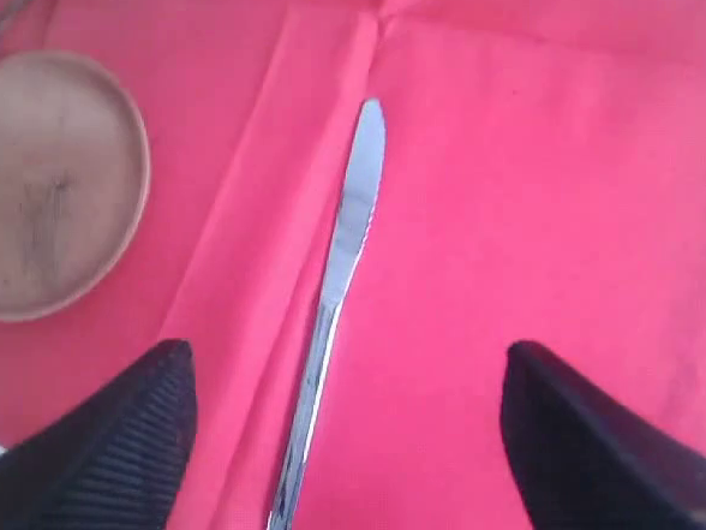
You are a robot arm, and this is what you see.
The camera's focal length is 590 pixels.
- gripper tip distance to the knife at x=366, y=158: 17.8 centimeters
